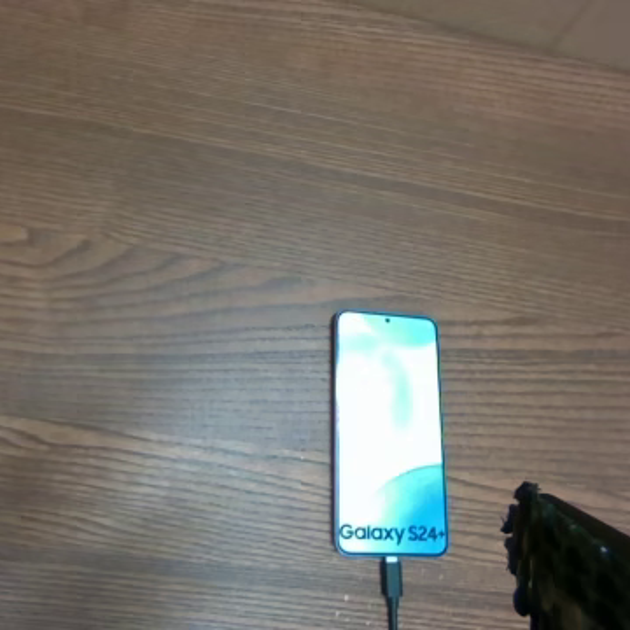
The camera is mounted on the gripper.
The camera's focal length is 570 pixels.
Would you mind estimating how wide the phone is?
Roughly 73 millimeters.
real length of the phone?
155 millimeters or so.
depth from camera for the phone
Roughly 365 millimeters from the viewpoint.
